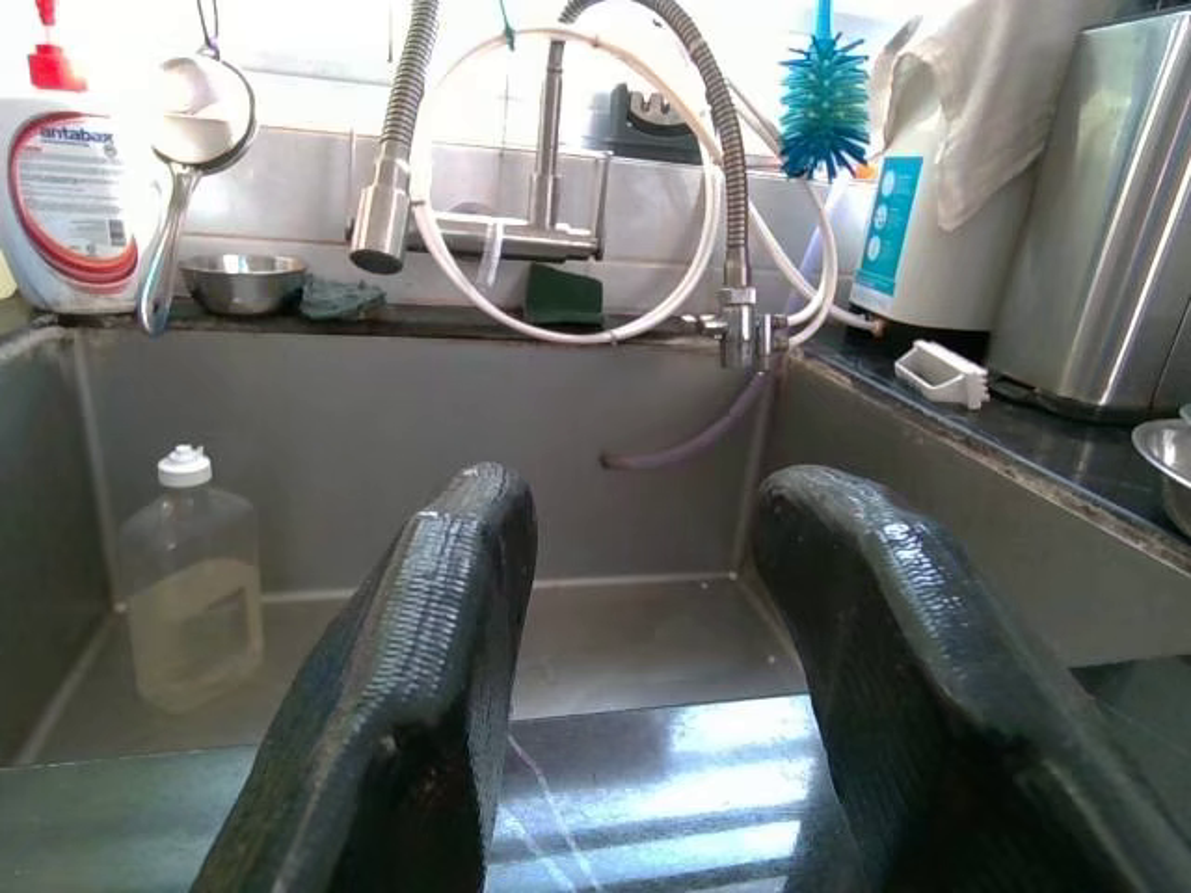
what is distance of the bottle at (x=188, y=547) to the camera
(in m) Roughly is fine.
0.46 metres
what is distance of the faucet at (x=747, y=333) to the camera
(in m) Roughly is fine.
0.48 metres
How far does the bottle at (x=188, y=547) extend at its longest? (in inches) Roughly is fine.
7 inches
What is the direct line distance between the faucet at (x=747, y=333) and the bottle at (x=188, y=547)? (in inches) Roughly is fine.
15 inches
